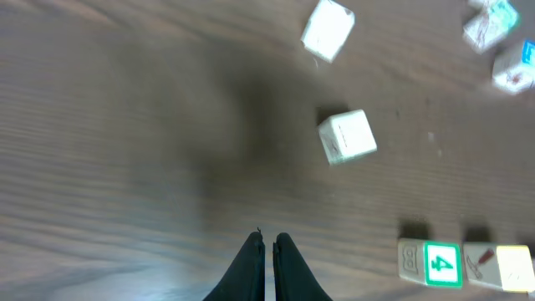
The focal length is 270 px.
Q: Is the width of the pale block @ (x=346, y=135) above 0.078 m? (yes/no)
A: No.
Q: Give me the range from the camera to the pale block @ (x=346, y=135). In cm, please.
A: 20 cm.
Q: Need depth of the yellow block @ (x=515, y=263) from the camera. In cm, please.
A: 20 cm.
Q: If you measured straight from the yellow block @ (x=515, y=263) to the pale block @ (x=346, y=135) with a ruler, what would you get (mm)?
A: 158 mm.
